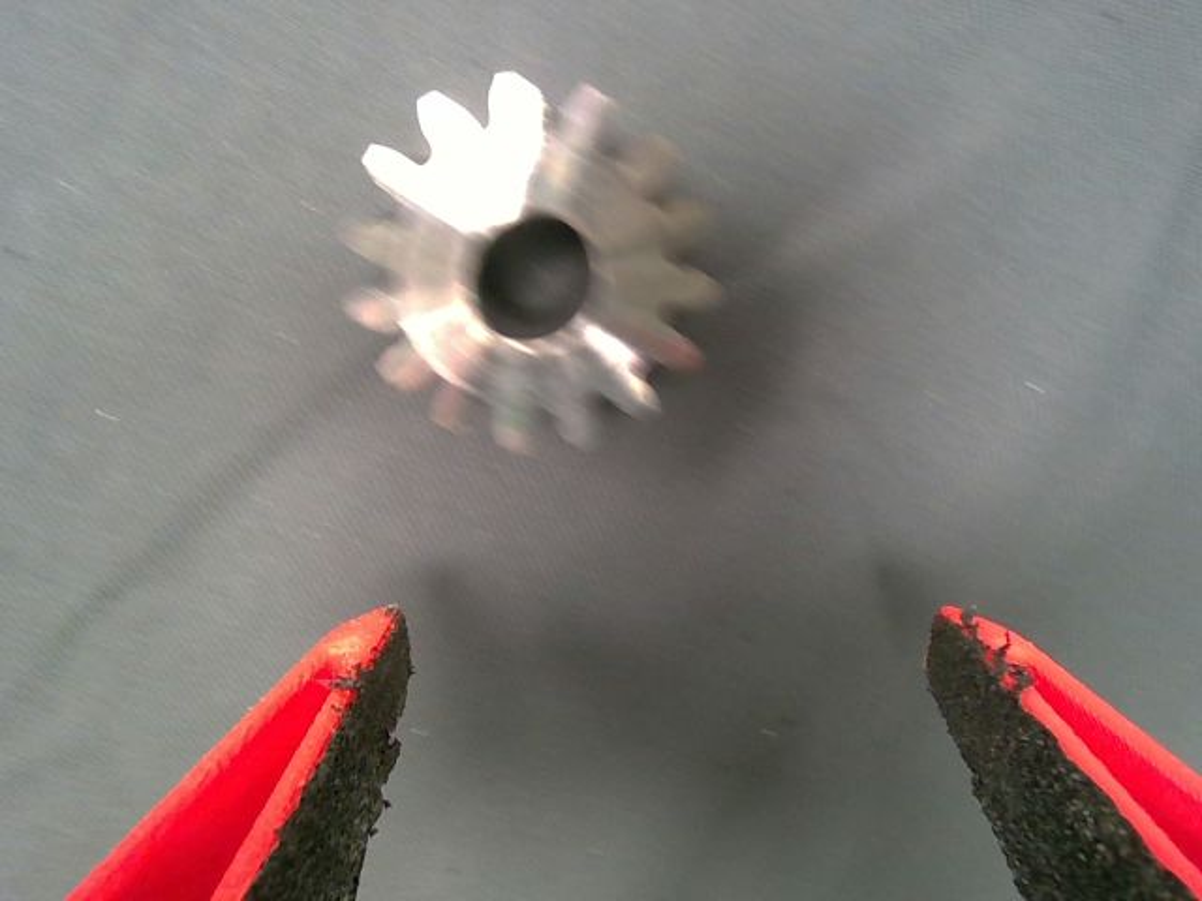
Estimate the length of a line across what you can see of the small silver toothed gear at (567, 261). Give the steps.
Physical span ≈ 3.5 cm
Opposite edges: (372, 261), (677, 261)
Span in the image = 677 − 372 = 305 px
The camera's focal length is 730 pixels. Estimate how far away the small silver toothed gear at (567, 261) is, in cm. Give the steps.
Distance = focal length × physical span ÷ span in the image = 730 × 3.5 ÷ 305 = 8.4 cm
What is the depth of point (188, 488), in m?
0.114
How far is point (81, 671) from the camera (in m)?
0.124
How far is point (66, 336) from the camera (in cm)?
10.4
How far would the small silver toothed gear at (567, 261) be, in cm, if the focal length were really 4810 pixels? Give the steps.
Distance = focal length × physical span ÷ span in the image = 4810 × 3.5 ÷ 305 = 55.2 cm
